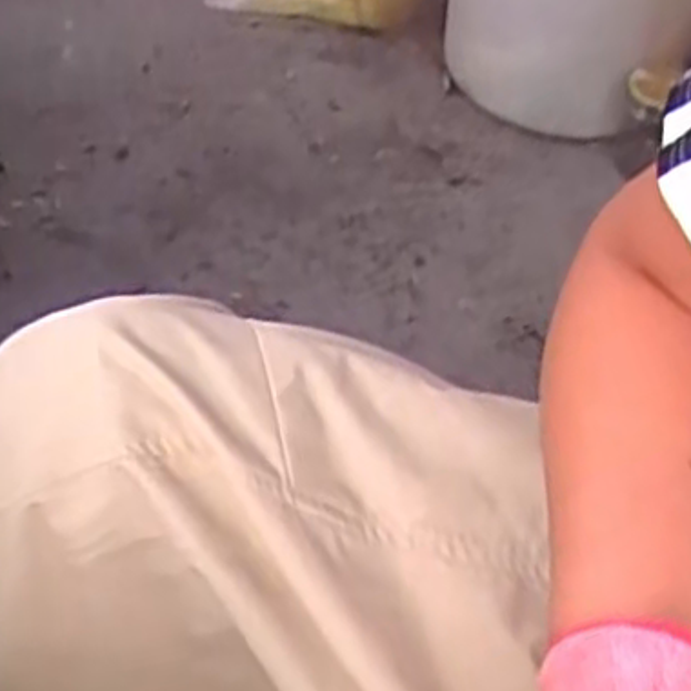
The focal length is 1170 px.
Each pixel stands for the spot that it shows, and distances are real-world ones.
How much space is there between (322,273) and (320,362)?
72.9cm

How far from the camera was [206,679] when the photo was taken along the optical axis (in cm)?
56.8

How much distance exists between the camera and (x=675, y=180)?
364 millimetres

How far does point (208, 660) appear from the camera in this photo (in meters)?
0.558

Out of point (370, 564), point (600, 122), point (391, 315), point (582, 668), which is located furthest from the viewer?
point (600, 122)

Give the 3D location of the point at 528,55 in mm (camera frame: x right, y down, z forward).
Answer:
(205, -326, 1329)

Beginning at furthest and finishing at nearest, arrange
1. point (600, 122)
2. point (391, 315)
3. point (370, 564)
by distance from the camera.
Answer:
1. point (600, 122)
2. point (391, 315)
3. point (370, 564)

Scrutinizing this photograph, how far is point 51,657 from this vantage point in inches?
21.14

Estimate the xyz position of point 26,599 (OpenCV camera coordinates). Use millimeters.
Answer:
(-144, 115, 521)

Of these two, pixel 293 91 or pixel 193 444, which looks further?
pixel 293 91

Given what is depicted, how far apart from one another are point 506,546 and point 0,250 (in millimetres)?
855

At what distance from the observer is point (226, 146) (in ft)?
4.472

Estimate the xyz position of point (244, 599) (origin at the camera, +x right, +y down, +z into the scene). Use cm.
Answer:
(-4.3, 10.8, 49.3)

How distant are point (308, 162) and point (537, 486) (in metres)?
0.920

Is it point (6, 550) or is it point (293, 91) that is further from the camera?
point (293, 91)

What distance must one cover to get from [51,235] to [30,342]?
2.414 ft

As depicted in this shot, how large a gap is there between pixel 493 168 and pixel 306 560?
97.2 centimetres

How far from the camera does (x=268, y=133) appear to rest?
138.7 centimetres

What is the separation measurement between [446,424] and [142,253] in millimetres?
797

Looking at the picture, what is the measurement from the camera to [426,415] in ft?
1.669

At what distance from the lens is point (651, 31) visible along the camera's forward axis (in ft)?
4.224

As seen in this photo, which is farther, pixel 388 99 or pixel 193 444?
pixel 388 99

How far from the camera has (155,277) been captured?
48.74 inches
